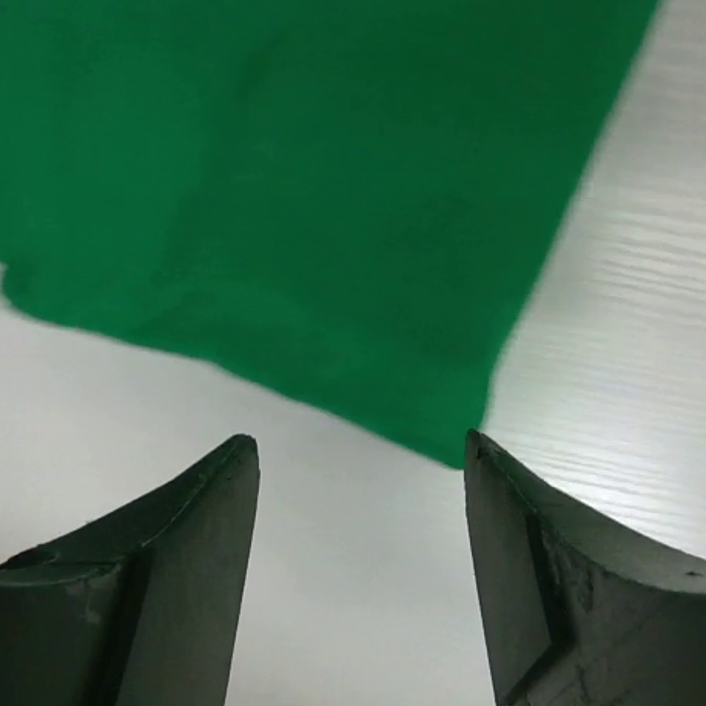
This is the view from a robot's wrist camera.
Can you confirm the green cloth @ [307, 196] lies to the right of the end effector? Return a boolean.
False
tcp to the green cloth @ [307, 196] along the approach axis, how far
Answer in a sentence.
To be level with the green cloth @ [307, 196], the gripper must still advance 105 mm.
